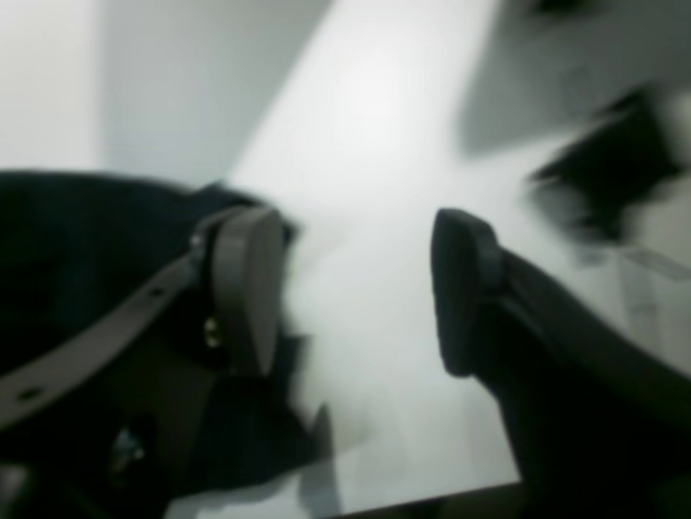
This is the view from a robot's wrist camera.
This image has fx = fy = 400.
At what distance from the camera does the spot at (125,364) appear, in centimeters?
6.6 cm

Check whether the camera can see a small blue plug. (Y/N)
N

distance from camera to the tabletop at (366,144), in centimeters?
24.0 cm

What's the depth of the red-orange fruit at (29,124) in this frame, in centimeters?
red-orange fruit not visible

